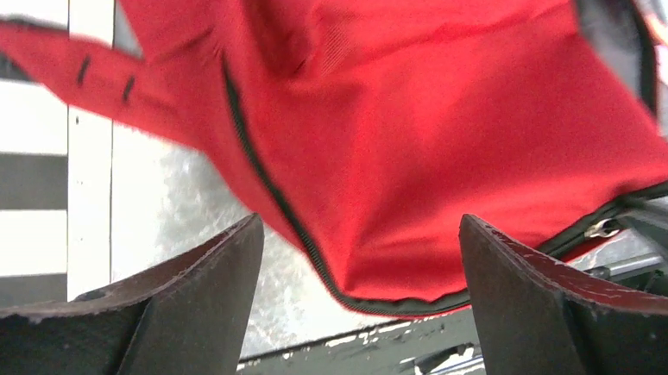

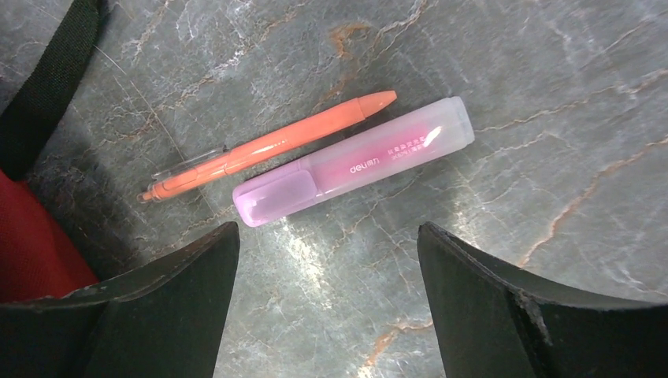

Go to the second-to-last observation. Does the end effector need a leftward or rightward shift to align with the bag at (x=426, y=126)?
right
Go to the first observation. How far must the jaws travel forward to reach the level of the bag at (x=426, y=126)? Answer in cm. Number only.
9.2
